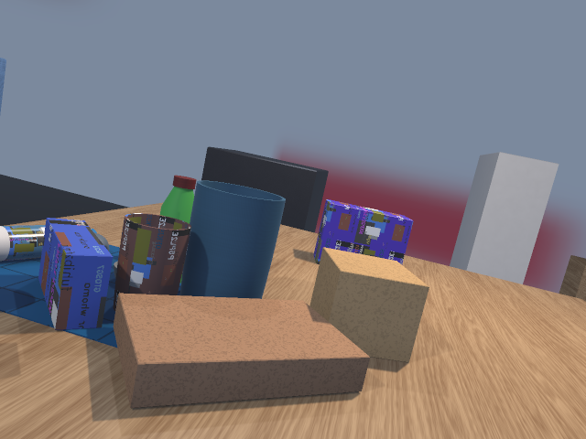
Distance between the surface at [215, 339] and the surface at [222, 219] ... 6in
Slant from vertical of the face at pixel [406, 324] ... 0°
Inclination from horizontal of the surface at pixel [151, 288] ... 88°
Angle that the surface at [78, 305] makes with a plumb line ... 0°
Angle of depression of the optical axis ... 9°
